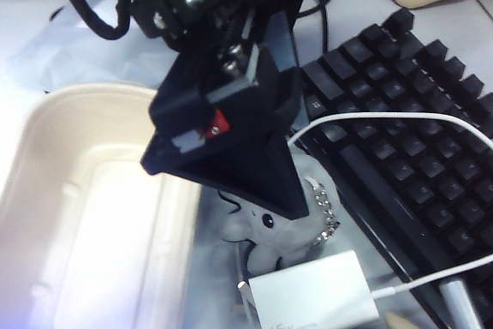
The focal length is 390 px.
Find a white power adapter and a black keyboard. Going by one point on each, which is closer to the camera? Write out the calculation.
White power adapter: pixel (309, 301), depth ≈ 22.4 cm
Black keyboard: pixel (427, 189), depth ≈ 25.9 cm
Compare the depths: 22.4 < 25.9
Answer: white power adapter
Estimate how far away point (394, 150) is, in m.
0.267
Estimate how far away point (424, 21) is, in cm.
36.3
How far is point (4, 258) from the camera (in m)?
0.225
